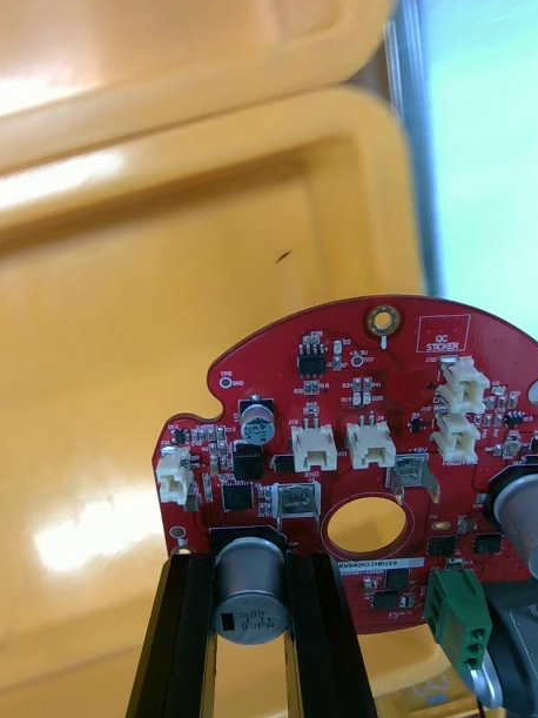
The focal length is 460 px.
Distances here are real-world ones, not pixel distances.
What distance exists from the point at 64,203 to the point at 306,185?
0.113 metres

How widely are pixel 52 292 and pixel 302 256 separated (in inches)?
4.81

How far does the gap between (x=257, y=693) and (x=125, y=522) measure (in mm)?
140

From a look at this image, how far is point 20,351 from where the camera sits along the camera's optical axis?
0.221 m

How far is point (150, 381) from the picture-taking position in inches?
9.43

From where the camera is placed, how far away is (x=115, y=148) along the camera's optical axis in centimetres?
14.4

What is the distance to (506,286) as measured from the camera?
257 millimetres

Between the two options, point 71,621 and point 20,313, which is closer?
point 20,313

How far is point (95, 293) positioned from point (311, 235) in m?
0.109

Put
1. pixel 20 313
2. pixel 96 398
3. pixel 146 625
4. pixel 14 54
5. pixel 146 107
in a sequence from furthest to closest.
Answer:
pixel 146 625 > pixel 96 398 > pixel 20 313 > pixel 14 54 > pixel 146 107

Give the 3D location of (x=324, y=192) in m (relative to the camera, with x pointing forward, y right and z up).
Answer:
(0.210, 0.025, 0.076)

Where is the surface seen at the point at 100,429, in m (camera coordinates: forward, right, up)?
(0.244, -0.090, -0.038)

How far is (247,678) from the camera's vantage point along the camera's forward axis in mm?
293

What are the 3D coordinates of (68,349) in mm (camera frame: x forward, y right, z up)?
(225, -100, 5)

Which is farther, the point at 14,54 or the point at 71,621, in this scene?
the point at 71,621

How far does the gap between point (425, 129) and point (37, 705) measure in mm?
405

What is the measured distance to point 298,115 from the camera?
0.491 feet

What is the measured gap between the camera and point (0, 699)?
0.290 meters

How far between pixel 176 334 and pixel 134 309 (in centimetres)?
2.4

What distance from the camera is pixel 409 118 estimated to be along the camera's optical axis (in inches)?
8.46

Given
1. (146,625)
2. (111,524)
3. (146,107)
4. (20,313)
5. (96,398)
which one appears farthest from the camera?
(146,625)

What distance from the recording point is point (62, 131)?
139 millimetres
